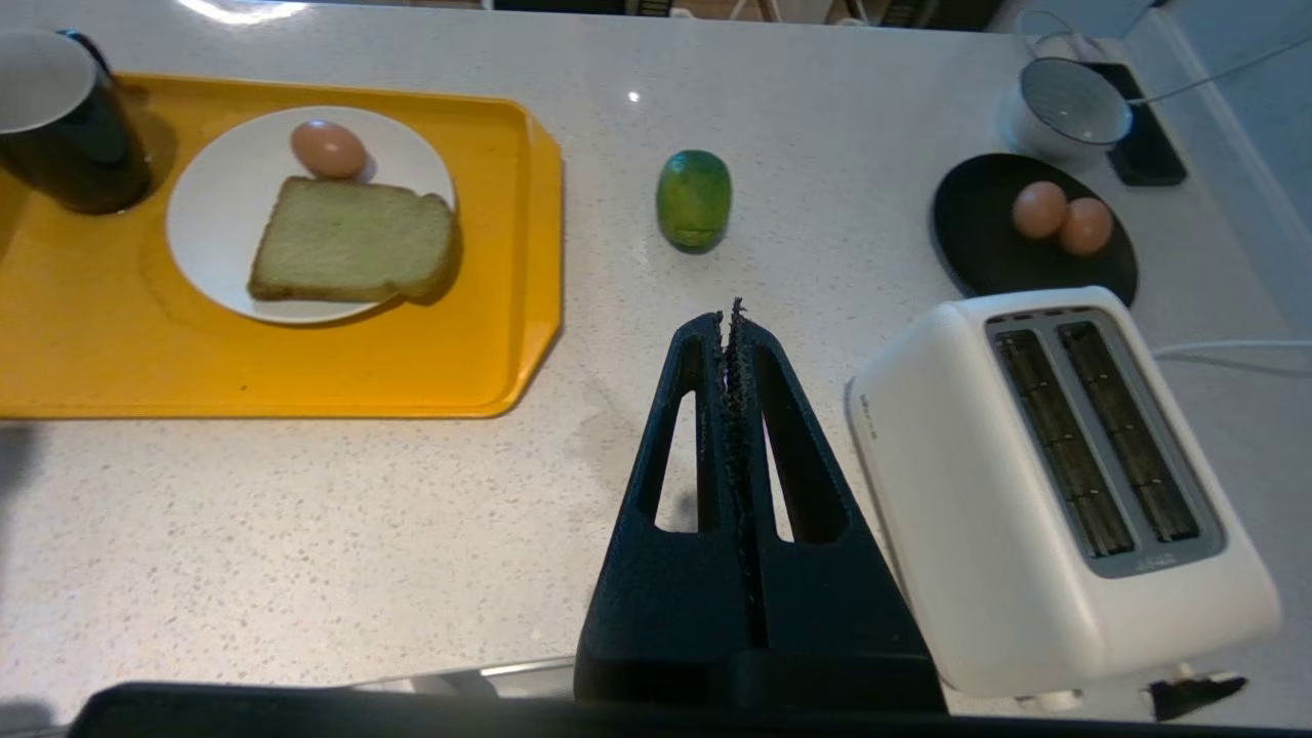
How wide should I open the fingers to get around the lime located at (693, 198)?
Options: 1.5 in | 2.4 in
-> 2.4 in
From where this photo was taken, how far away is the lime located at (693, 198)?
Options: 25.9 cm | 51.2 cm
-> 51.2 cm
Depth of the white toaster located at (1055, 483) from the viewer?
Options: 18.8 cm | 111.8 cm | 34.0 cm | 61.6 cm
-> 34.0 cm
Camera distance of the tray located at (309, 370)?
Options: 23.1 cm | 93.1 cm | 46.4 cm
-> 46.4 cm
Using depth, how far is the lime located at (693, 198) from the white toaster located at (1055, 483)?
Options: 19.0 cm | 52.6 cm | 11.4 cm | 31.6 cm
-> 31.6 cm
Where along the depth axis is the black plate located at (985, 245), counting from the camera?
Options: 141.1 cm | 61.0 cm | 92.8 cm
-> 61.0 cm
